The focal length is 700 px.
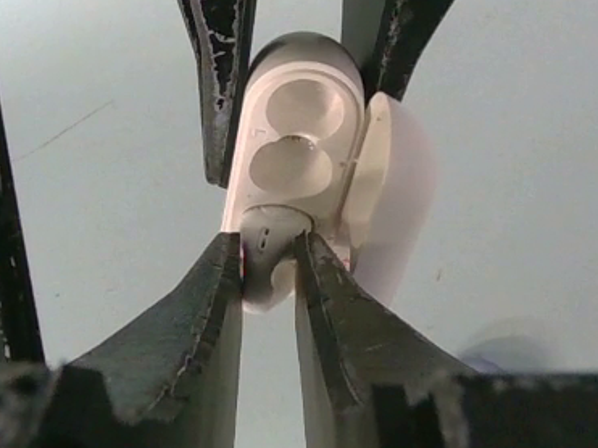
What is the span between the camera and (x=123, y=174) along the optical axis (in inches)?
16.31

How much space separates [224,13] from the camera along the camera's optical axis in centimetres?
12.1

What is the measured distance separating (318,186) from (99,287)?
12.24 inches

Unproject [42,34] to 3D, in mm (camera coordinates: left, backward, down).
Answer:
(159, -415, -117)

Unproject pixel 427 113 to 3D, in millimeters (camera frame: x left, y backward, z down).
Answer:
(-73, -392, -63)

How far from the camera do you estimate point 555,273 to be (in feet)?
1.28

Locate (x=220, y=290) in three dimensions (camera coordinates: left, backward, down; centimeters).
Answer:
(1.2, -10.6, 1.0)

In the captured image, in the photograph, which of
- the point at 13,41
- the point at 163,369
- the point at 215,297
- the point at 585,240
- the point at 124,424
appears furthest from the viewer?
the point at 13,41

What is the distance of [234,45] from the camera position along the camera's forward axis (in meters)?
0.13

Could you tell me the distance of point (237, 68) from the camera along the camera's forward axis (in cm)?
13.1

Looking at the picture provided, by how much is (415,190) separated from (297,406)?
0.984 feet

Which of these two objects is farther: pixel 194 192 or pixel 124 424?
pixel 194 192

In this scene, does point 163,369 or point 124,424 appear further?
point 163,369

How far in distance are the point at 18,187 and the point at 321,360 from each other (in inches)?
15.18

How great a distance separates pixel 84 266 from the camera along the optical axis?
421 millimetres

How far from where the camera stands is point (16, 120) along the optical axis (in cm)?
41.9

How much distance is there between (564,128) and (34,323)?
0.33 metres

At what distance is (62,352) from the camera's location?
1.397 ft

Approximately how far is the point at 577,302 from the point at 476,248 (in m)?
0.06

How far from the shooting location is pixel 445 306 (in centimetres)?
39.8

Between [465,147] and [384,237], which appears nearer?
[384,237]

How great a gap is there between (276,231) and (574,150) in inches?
11.42

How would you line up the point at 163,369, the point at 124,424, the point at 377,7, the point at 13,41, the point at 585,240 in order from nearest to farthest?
the point at 124,424 → the point at 163,369 → the point at 377,7 → the point at 585,240 → the point at 13,41
